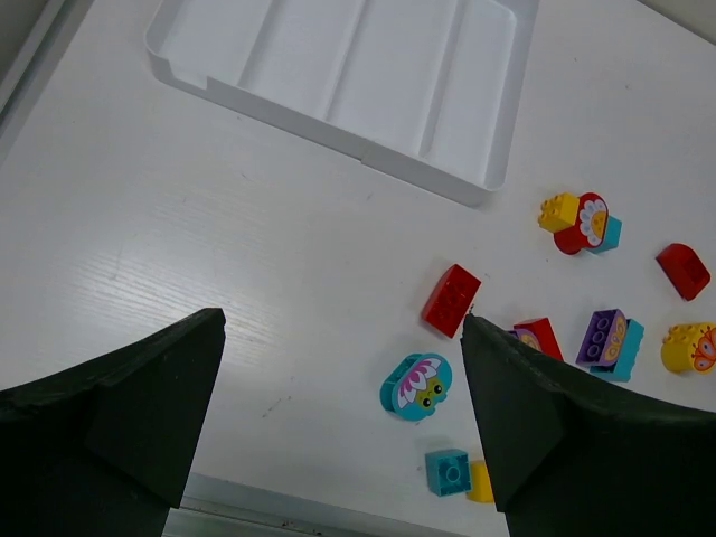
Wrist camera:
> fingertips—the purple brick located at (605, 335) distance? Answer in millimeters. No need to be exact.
396 mm
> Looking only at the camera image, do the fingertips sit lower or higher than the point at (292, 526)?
higher
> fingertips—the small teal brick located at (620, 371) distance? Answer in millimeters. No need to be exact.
394 mm
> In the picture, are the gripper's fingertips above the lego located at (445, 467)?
yes
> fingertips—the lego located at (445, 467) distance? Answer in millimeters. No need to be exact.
282 mm
